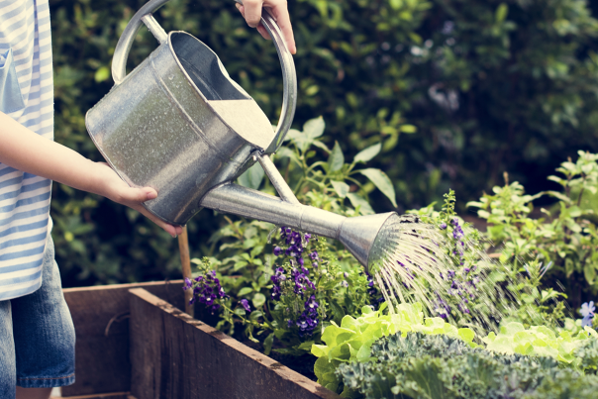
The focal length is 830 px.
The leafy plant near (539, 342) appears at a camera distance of one hundred twelve centimetres.
